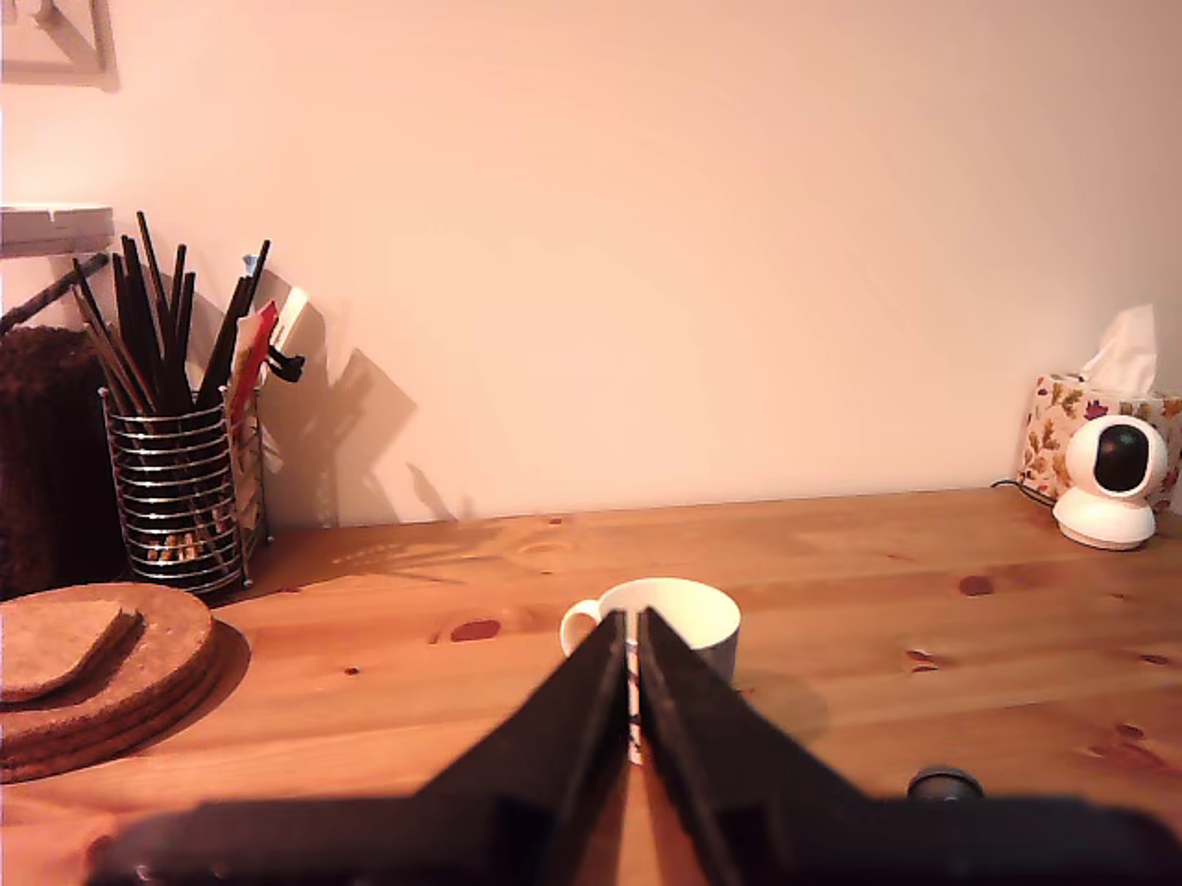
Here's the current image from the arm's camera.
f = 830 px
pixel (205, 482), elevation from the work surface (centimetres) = 9.2
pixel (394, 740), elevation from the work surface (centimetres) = 0.0
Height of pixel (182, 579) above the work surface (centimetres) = 2.0
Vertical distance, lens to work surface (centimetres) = 29.8
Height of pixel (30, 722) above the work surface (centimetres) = 3.4
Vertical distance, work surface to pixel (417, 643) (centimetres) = 0.0
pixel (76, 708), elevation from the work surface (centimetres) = 3.3
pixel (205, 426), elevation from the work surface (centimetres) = 13.3
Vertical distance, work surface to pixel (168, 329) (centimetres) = 20.0
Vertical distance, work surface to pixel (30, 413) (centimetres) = 15.6
